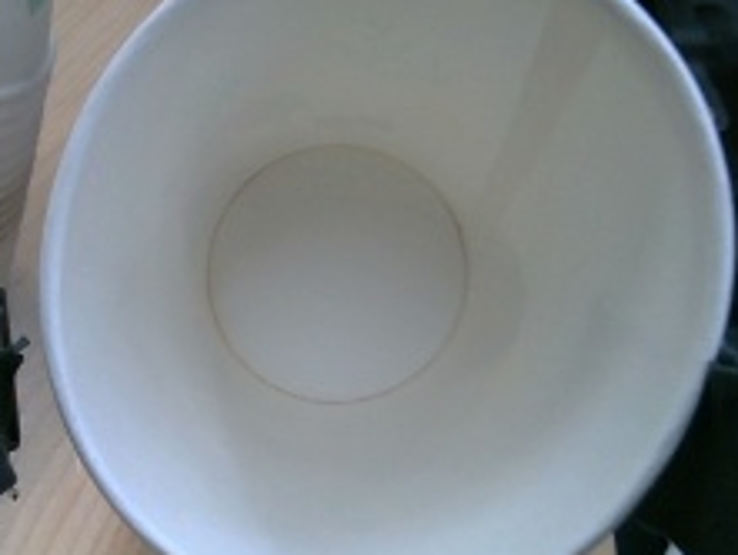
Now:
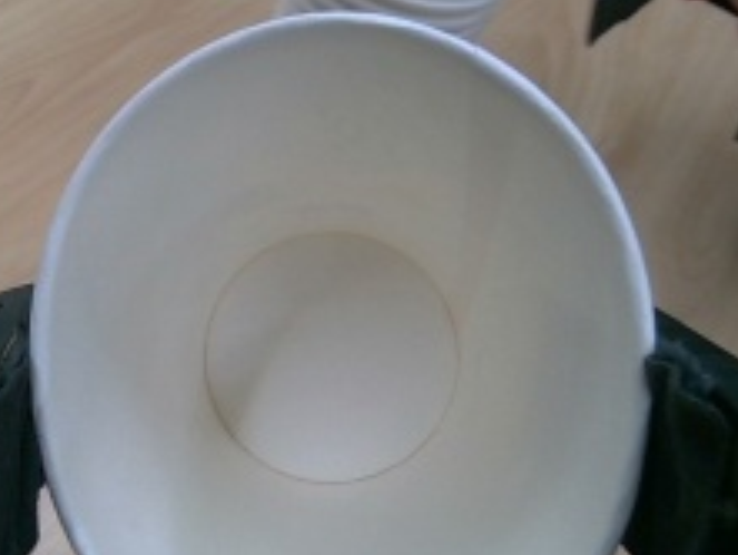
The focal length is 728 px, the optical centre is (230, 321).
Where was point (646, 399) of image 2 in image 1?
on the gripper
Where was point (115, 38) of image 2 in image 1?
out of view
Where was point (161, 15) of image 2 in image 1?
out of view
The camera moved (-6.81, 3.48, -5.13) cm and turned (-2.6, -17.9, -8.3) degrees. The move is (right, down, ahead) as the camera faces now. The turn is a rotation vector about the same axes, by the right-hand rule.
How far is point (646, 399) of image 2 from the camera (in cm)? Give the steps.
Match in image 1: it moves with the camera, so can't triangulate
Estimated depth ≈ 8.2 cm
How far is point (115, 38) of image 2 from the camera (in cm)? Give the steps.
Match in image 1: out of view, so can't triangulate
Estimated depth ≈ 34.8 cm
